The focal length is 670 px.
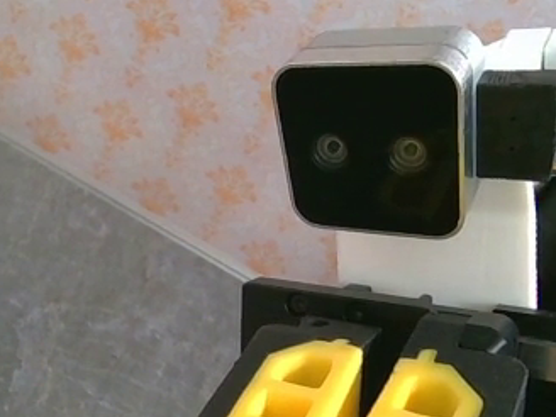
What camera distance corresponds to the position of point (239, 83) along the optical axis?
0.675 metres

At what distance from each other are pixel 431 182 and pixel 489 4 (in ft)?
1.606

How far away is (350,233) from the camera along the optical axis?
17.2cm

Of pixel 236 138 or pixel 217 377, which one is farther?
pixel 236 138

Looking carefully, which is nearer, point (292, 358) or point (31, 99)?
point (292, 358)

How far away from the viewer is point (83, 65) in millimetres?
714

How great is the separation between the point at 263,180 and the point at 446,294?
1.808 ft

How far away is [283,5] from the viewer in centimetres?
63.0

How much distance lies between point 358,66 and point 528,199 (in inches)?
1.94

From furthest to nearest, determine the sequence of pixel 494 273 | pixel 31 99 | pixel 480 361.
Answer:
pixel 31 99 → pixel 494 273 → pixel 480 361

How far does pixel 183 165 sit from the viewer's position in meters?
0.733

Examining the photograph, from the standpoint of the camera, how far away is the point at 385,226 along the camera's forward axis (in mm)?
155

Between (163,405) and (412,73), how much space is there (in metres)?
0.429

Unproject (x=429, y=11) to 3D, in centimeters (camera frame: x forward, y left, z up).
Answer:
(59.9, -13.1, 17.0)

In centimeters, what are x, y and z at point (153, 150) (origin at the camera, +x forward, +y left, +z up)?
(73.6, 13.7, 6.3)

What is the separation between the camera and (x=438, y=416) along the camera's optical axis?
128 mm

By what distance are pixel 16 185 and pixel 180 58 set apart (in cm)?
20.5

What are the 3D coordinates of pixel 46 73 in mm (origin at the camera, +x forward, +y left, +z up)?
(730, 252, 146)

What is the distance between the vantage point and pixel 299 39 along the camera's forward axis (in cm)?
64.0

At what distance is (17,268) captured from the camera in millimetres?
552

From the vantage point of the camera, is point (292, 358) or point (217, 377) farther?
point (217, 377)

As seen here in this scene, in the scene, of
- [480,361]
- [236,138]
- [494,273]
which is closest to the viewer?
[480,361]

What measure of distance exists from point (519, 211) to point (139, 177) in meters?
0.639
